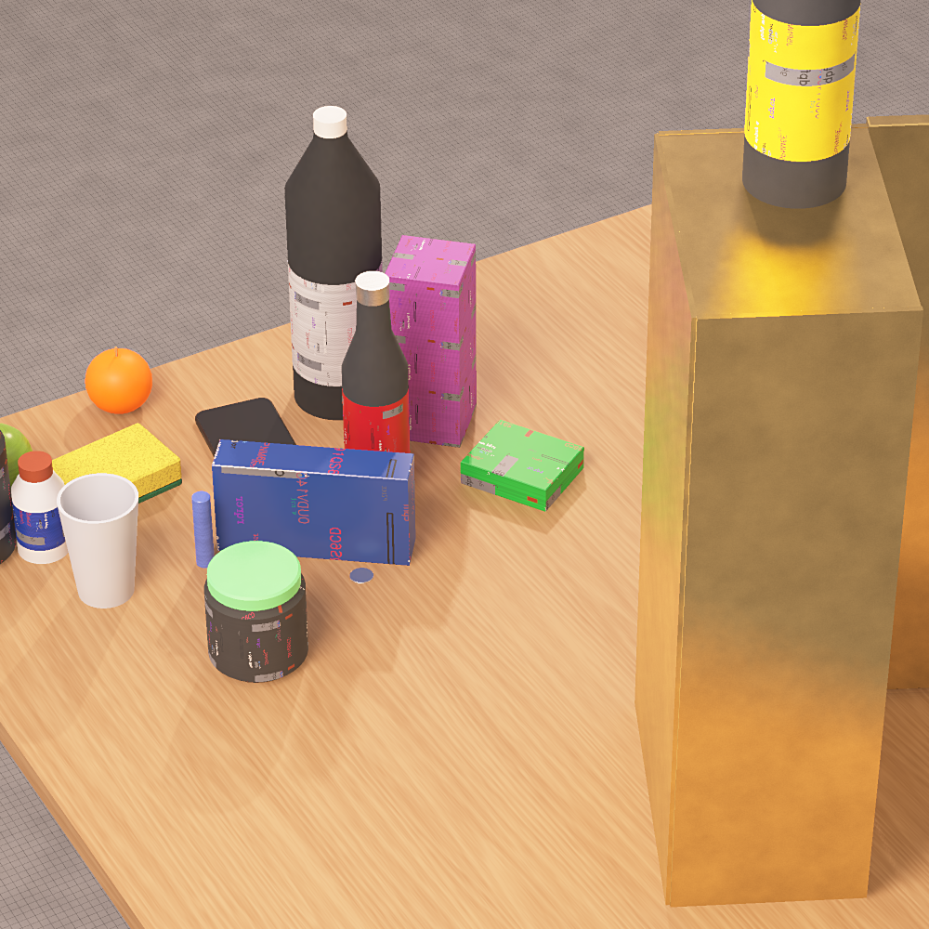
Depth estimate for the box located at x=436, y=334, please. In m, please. 2.99 metres.
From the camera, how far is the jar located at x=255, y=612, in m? 2.75 metres.
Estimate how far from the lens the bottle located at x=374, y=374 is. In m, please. 2.91 metres.
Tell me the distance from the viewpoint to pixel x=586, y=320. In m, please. 3.23 metres.
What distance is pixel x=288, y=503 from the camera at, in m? 2.90 metres.
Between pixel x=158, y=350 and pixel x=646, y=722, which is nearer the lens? Pixel x=646, y=722.
